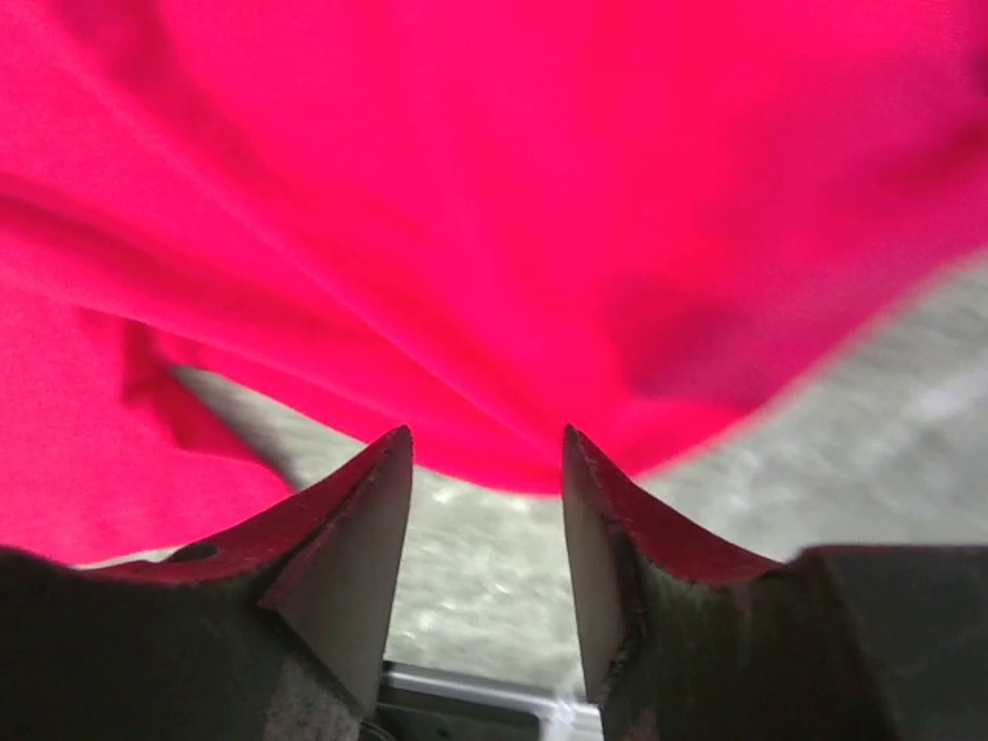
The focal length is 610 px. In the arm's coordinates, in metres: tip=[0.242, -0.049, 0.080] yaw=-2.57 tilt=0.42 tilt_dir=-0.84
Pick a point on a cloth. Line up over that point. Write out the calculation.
Cloth: pixel (485, 224)
Going straight down, the gripper lands at: (507, 332)
Error right in the picture ≈ -0.007 m
Error up in the picture ≈ 0.037 m
Picture right, in the arm's axes = (cos(yaw), sin(yaw)) = (cos(-2.57), sin(-2.57)) = (-0.841, -0.541)
Picture up, in the arm's axes = (-sin(yaw), cos(yaw)) = (0.541, -0.841)
Move = error right × picture right + error up × picture up = -0.007 × (-0.841, -0.541) + 0.037 × (0.541, -0.841) = (0.026, -0.027) m
Target = tip + move = (0.242, -0.049) + (0.026, -0.027) = (0.268, -0.076) m
Distance to move = √(0.026² + (-0.027)²) = 0.037 m
Lined up before moving (within 0.02 m)? 0.037 ≥ 0.02, so no
